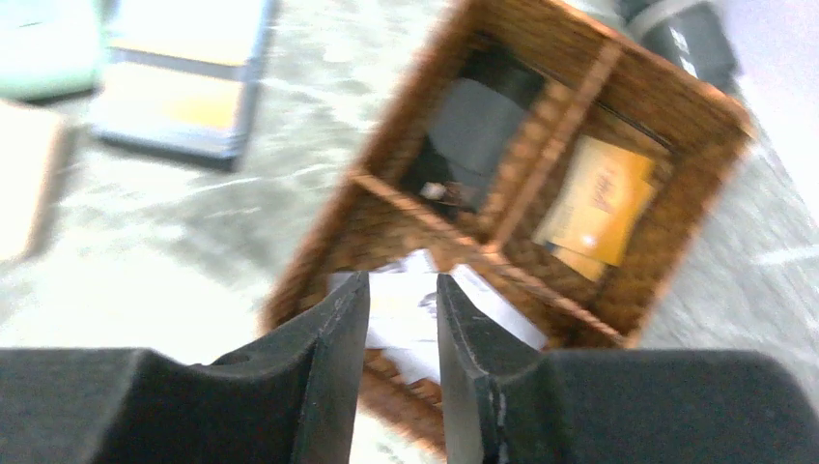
Figure out the distance from the fingertips to the wicker basket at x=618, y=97. [millimetres]
239 mm

